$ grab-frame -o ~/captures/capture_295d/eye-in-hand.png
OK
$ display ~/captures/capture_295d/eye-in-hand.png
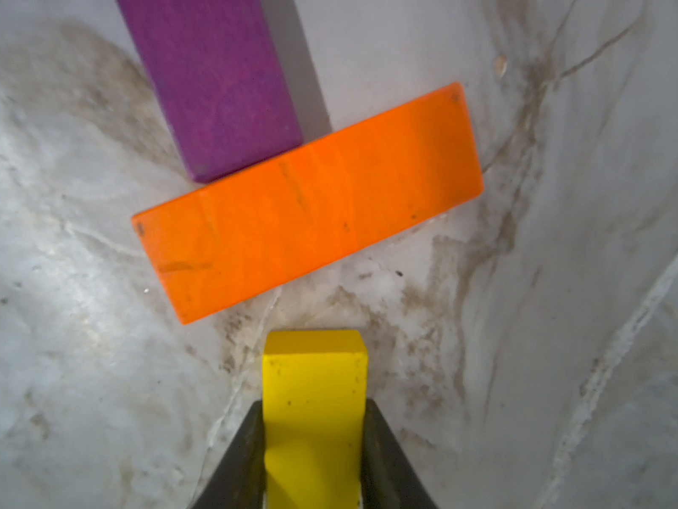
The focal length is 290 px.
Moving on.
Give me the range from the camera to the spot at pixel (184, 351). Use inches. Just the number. 3.4
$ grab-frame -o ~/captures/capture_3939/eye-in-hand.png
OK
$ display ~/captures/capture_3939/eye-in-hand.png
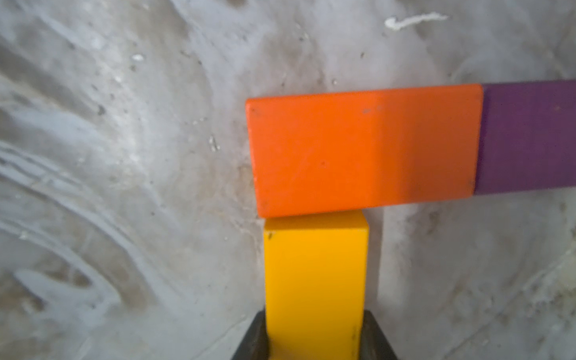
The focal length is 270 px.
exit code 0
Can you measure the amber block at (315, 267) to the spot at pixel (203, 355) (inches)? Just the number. 2.3
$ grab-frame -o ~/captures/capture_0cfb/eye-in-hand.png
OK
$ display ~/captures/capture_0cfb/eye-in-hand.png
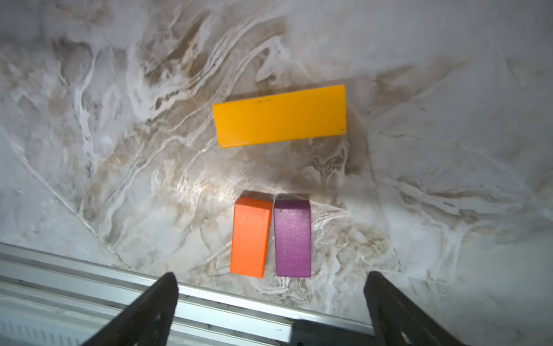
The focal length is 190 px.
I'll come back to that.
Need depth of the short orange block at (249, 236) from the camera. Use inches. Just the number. 6.2
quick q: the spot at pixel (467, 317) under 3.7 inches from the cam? no
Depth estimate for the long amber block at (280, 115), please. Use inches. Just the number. 5.2
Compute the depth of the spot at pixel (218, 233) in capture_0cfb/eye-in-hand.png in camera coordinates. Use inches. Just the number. 6.9
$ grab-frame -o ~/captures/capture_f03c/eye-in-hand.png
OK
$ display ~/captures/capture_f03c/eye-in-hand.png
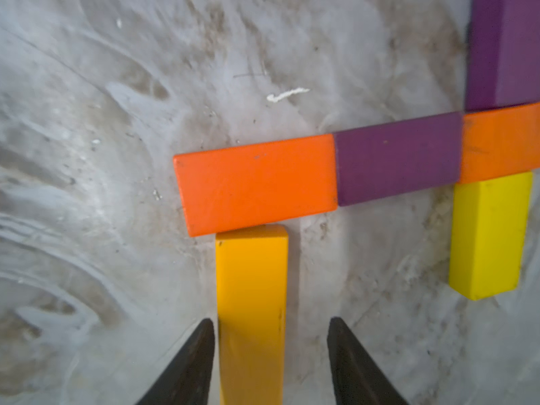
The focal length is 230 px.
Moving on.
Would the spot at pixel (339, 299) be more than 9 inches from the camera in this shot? no
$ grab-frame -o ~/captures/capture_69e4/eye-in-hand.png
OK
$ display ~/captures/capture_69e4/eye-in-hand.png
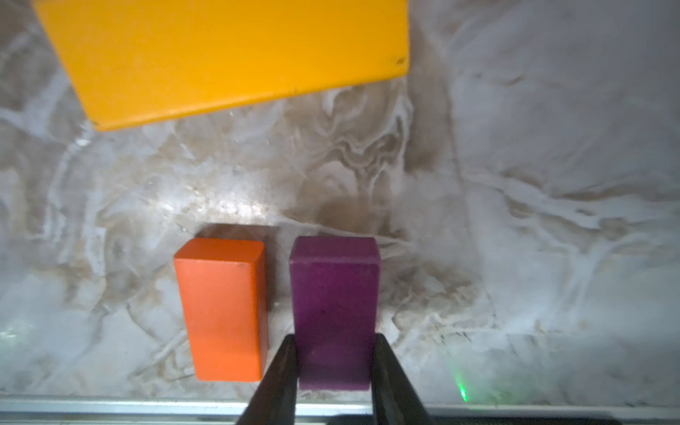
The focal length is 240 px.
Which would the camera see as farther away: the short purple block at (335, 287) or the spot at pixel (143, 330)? spot at pixel (143, 330)
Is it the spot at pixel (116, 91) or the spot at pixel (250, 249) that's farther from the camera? spot at pixel (250, 249)
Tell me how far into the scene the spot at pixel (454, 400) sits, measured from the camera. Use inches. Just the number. 5.6
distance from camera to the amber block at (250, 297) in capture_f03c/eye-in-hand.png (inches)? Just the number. 3.8
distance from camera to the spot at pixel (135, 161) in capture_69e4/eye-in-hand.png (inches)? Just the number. 3.4
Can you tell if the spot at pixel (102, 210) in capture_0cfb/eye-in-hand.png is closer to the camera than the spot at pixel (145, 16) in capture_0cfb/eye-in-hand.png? no
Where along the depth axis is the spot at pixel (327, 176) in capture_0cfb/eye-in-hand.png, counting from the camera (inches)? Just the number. 6.0
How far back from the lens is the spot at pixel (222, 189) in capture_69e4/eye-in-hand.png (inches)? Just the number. 3.6
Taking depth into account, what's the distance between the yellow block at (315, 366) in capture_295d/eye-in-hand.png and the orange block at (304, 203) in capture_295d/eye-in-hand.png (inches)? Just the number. 1.7
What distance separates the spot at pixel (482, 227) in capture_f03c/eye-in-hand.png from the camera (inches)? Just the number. 4.3
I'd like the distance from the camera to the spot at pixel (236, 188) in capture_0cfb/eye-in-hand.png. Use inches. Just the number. 6.5
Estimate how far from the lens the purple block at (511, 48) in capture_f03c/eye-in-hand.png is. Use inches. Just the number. 3.6
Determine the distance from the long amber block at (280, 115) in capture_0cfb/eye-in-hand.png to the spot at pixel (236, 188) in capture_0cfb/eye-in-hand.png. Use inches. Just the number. 2.7
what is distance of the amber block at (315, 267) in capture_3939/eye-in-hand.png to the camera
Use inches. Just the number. 3.0
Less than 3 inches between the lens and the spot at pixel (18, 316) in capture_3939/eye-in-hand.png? no
